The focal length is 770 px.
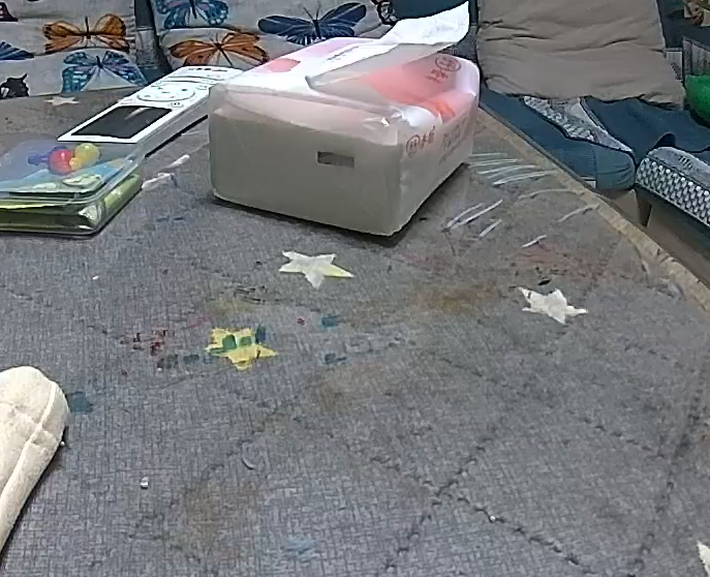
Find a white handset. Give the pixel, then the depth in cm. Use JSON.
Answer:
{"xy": [134, 113], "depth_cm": 40.9}

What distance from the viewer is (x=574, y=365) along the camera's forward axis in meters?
0.25

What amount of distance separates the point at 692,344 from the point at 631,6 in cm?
212.8

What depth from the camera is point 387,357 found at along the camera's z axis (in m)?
0.24

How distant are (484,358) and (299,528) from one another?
9.6 cm

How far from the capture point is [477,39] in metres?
2.04

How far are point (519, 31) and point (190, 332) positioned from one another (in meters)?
1.97

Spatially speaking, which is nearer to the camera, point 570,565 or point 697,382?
point 570,565

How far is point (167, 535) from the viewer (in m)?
0.17

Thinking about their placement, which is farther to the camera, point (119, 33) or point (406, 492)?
point (119, 33)

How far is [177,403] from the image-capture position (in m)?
0.21

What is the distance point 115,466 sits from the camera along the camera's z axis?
18.6 centimetres

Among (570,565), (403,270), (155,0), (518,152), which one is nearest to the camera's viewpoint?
(570,565)

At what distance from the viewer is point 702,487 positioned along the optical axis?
0.20 metres

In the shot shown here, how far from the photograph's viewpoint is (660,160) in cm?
155.1

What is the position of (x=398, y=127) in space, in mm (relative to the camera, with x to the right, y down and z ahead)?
(18, -62, 292)

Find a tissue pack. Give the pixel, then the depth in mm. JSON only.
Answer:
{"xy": [341, 137], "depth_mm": 300}

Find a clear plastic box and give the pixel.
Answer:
(50, 189)

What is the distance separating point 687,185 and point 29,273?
1.46 m

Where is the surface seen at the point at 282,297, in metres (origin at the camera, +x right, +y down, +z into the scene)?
(-0.025, 0.003, 0.268)
